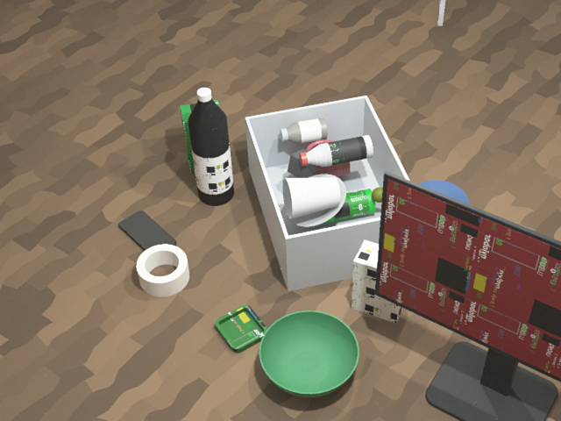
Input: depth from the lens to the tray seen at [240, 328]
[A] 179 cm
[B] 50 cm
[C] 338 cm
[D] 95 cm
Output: [A] 179 cm
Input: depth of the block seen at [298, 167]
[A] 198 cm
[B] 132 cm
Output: [A] 198 cm
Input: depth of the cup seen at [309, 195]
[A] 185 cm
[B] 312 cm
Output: [A] 185 cm
